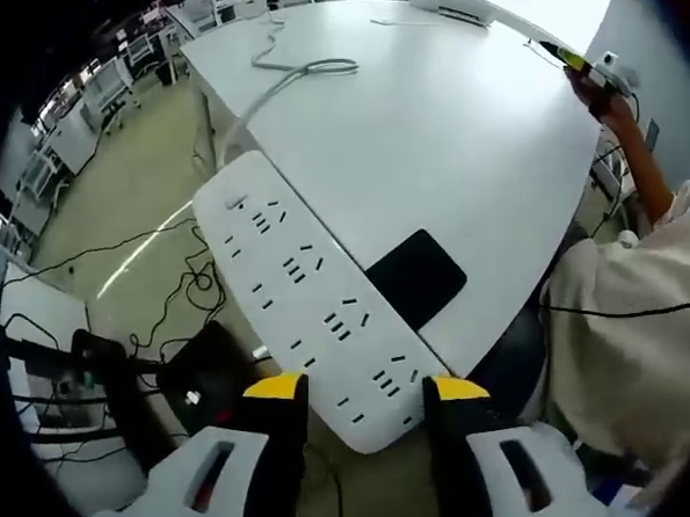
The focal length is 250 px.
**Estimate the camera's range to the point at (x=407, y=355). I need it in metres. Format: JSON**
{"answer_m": 0.121}

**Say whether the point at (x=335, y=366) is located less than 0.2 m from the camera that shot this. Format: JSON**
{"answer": true}

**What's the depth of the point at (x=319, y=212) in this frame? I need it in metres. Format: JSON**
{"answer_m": 0.172}

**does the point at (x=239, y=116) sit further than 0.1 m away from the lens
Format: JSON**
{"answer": true}

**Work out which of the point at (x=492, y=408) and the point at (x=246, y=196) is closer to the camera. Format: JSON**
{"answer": "point at (x=492, y=408)"}

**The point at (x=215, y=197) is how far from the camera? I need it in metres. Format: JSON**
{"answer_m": 0.165}

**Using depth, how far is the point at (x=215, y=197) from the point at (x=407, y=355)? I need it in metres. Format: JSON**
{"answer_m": 0.172}

